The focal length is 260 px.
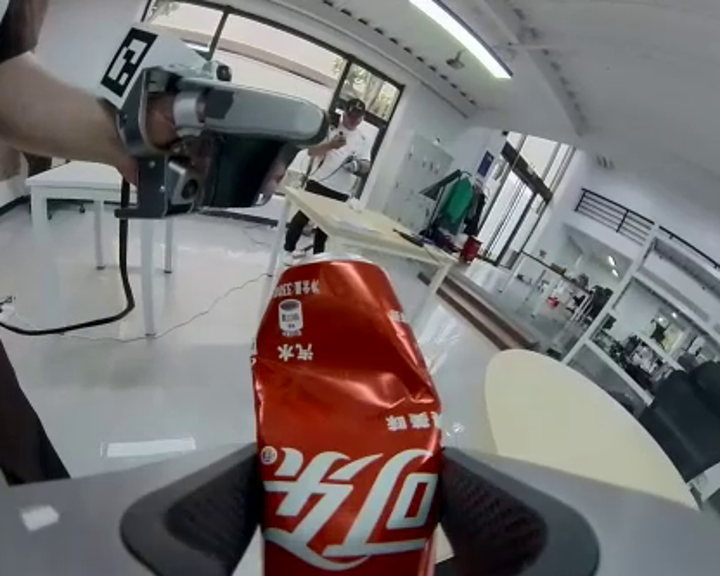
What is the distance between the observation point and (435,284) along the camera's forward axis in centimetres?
179.4

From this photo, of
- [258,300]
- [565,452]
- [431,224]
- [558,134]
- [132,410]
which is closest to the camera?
[565,452]

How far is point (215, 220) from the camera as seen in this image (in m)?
2.83

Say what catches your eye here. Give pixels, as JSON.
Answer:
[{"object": "dented red cola can", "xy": [345, 467]}]

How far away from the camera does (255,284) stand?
74.70 inches

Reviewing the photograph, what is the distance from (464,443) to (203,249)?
2.45m

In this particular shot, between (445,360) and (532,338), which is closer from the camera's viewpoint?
(445,360)

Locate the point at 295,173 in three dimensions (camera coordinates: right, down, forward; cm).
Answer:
(-89.1, -160.2, 345.1)

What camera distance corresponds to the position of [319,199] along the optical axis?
179.2 cm

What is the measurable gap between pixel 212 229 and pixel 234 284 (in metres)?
1.19

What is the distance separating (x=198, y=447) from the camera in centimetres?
74.4

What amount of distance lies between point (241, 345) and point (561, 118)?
3.89m

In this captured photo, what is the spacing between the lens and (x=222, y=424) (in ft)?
2.83

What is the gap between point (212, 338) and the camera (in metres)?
1.25

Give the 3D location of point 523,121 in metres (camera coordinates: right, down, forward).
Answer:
(2.207, -2.324, 2.944)

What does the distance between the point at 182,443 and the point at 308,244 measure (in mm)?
2600

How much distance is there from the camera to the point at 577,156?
16.900 feet

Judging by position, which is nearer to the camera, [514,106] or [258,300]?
[258,300]
